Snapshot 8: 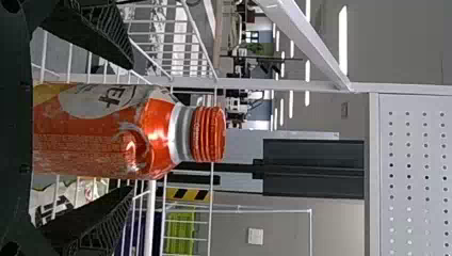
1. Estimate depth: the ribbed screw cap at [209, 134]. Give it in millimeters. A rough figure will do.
141 mm
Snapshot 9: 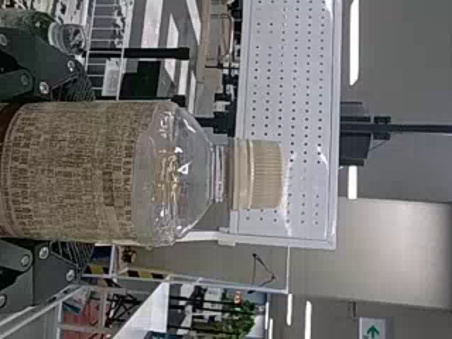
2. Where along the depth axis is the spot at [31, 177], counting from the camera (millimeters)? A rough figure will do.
104 mm
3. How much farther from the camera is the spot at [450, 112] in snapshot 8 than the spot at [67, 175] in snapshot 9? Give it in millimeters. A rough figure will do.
243 mm
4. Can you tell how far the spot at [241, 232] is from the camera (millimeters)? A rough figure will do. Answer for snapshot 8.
1932 mm
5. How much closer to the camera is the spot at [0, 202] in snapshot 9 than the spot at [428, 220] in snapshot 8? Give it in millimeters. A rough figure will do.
233 mm
